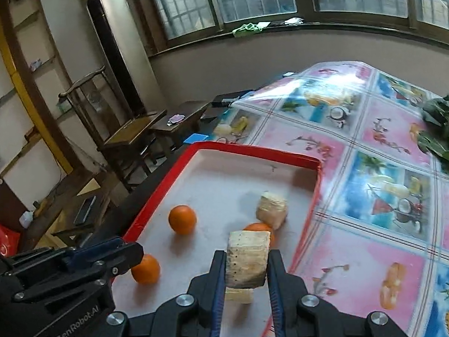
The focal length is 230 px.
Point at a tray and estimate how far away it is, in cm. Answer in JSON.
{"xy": [221, 180], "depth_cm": 30.8}
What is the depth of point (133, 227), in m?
0.258
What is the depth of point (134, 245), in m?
0.166
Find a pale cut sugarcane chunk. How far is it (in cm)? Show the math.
Position in the image: (246, 246)
Opposite edges: (244, 288), (249, 231)
Apparent size = sqrt((249 - 244)**2 + (288 - 231)**2) = 57 px
Real size ~ 2.8 cm
Distance = focal length * real size / apparent size = 230 * 2.8 / 57 = 11.3 cm
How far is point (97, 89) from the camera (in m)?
1.189
